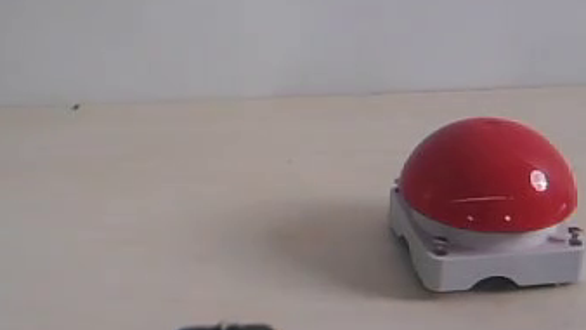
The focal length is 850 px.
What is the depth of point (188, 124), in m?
0.679
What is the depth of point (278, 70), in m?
0.700
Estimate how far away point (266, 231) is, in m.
0.529
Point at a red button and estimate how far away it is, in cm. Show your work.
Position in the image: (484, 174)
Endpoints: (401, 175), (572, 175)
Span in pixels = 572 − 401 = 171 px
Physical span ≈ 8.8 cm
Depth = focal length × physical span ÷ span in pixels = 850 × 8.8 ÷ 171 = 43.7 cm
